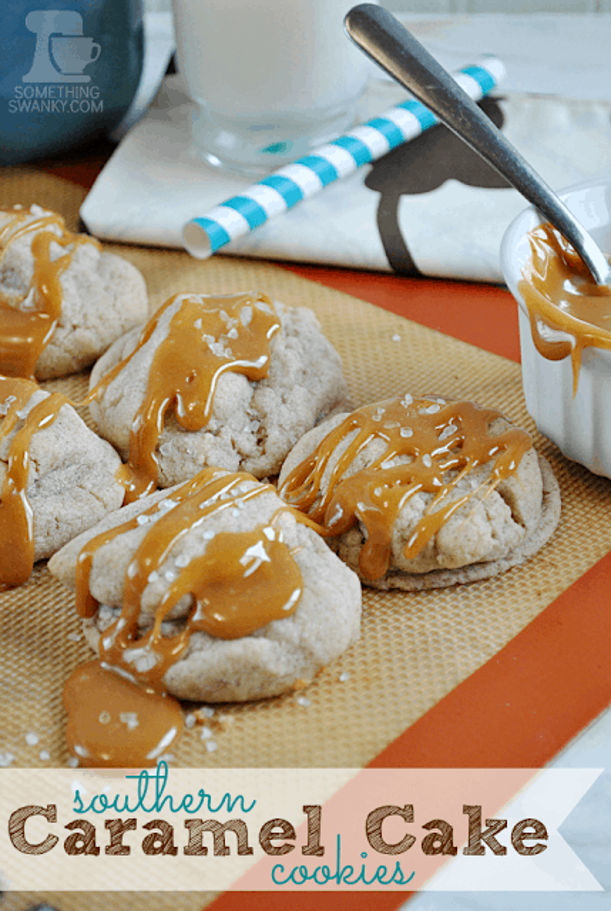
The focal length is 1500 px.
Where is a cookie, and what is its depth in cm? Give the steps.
Pixel: (211, 591)
Edge pixels: (49, 565), (359, 617)
Apparent span = √((359 − 49)² + (617 − 565)²) = 314 px
True span ≈ 5.4 cm
Depth = focal length × true span ÷ apparent span = 1500 × 5.4 ÷ 314 = 25.8 cm
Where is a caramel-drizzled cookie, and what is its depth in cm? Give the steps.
Pixel: (425, 490)
Edge pixels: (282, 476), (559, 507)
Apparent span = √((559 − 282)² + (507 − 476)²) = 279 px
True span ≈ 5.2 cm
Depth = focal length × true span ÷ apparent span = 1500 × 5.2 ÷ 279 = 28.0 cm
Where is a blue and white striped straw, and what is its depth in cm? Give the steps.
Pixel: (325, 165)
Edge pixels: (185, 245), (502, 66)
Apparent span = √((502 − 185)² + (245 − 66)²) = 364 px
True span ≈ 9.2 cm
Depth = focal length × true span ÷ apparent span = 1500 × 9.2 ÷ 364 = 37.9 cm
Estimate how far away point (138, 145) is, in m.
0.415
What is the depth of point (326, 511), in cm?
27.9
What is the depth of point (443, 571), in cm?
27.7
